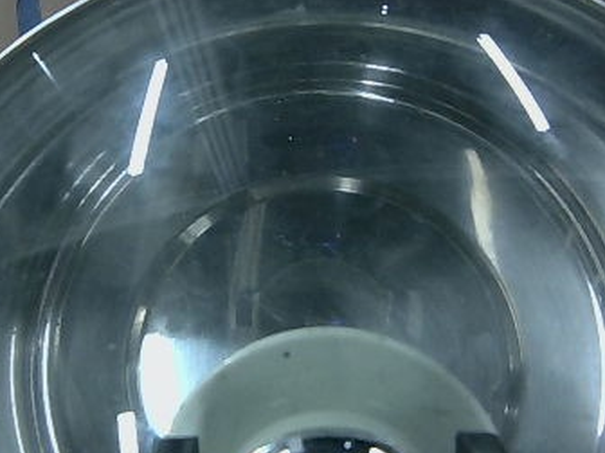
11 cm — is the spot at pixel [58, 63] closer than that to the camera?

No.

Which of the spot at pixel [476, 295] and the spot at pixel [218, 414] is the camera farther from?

spot at pixel [476, 295]

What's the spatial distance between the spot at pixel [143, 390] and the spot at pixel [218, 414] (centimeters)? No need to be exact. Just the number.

11

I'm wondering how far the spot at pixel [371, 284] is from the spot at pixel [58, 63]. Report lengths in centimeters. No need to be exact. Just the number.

12

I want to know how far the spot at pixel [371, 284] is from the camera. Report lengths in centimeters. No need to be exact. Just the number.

27

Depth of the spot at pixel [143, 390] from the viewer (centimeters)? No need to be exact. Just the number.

26

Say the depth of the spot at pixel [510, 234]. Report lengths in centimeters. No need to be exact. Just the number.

24

